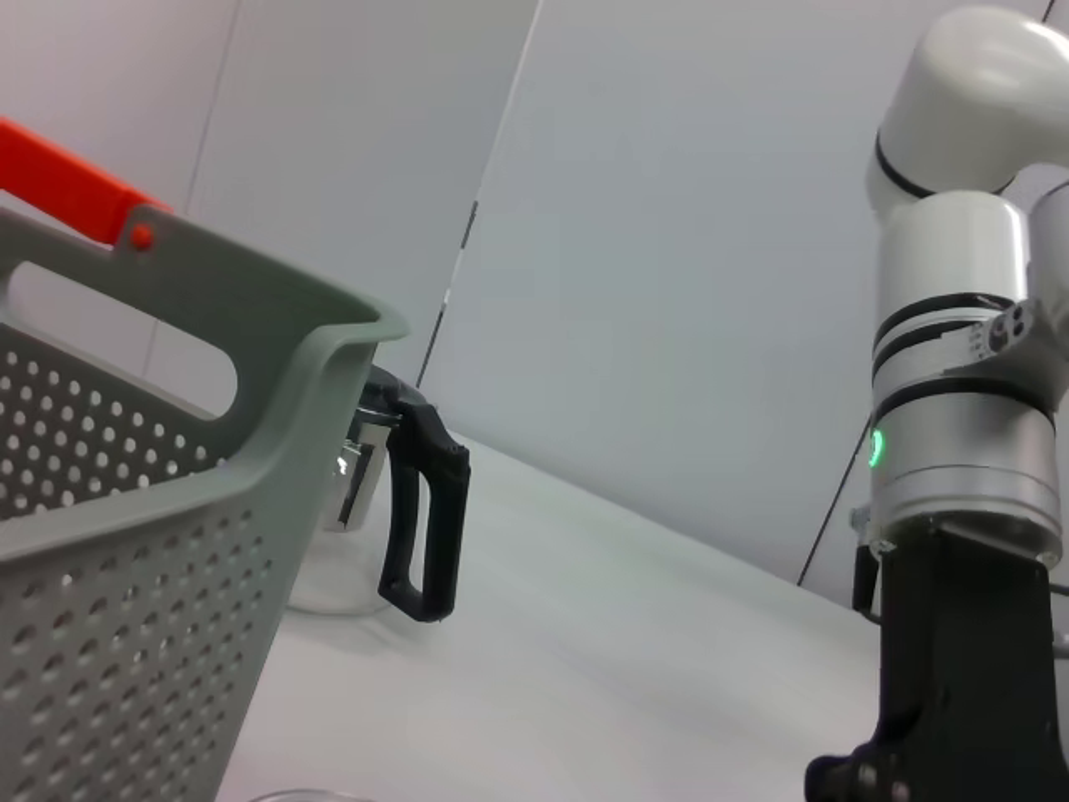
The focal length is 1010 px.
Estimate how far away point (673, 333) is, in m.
0.88
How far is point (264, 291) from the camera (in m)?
0.34
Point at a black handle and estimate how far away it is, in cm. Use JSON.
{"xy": [421, 446], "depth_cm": 49.9}
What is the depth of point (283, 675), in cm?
46.2
